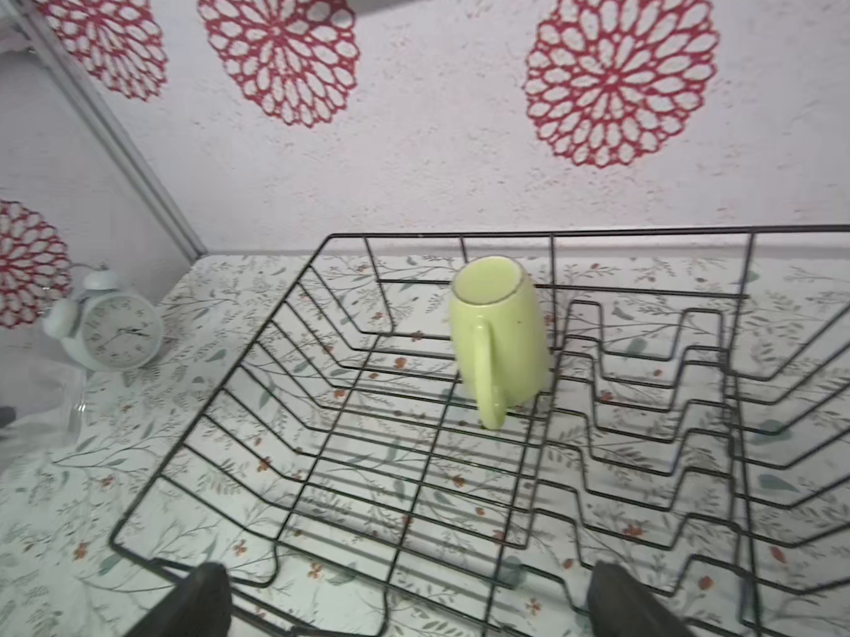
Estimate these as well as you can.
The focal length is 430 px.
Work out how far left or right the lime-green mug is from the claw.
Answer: It comes to 6.6 centimeters to the right.
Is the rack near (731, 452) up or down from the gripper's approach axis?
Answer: Go down.
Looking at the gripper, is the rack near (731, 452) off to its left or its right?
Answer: My answer: right.
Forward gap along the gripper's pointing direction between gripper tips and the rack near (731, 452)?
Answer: 20.0 centimeters forward.
